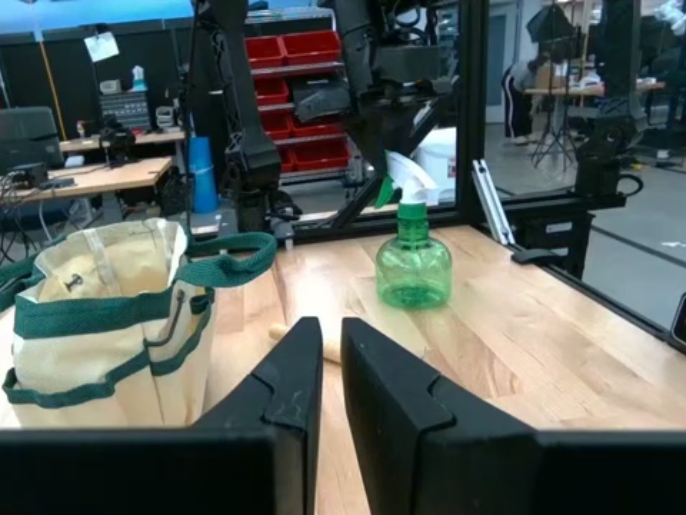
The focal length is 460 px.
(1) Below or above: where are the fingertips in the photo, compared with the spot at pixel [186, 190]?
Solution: below
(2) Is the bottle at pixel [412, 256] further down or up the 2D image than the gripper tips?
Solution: up
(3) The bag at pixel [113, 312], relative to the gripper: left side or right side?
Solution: left
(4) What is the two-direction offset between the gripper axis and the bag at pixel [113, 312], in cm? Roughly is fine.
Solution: left by 11, down by 6
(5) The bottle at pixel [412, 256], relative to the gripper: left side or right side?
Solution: right
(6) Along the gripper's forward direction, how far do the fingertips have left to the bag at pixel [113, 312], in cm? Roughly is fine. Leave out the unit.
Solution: 13
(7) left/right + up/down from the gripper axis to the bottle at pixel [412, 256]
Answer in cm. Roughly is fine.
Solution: right by 12, down by 11
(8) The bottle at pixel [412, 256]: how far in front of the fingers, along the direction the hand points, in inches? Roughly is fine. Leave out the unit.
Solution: 15
